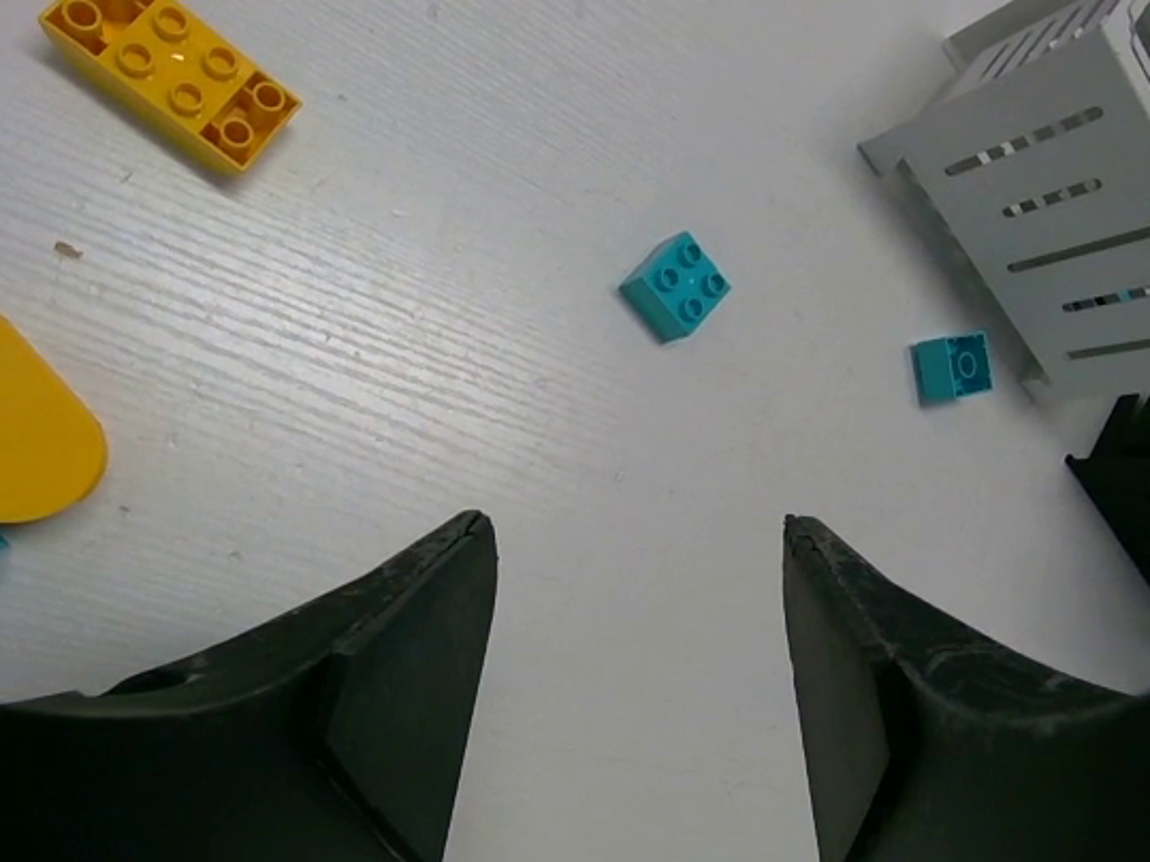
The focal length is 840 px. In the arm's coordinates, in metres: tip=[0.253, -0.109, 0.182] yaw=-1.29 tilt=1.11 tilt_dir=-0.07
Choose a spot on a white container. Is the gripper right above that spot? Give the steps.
White container: pixel (1106, 154)
Going straight down, the gripper lands at: (376, 534)
Gap right in the picture ≈ 0.264 m
Gap up in the picture ≈ 0.161 m
Picture right, in the arm's axes = (cos(yaw), sin(yaw)) = (cos(-1.29), sin(-1.29)) = (0.277, -0.961)
Picture up, in the arm's axes = (-sin(yaw), cos(yaw)) = (0.961, 0.277)
Move = gap right × picture right + gap up × picture up = 0.264 × (0.277, -0.961) + 0.161 × (0.961, 0.277) = (0.228, -0.209) m
Target = tip + move = (0.253, -0.109) + (0.228, -0.209) = (0.481, -0.318) m
Length of the move = √(0.228² + (-0.209)²) = 0.309 m
Lined up (within 0.02 m)? 0.309 ≥ 0.02, so no
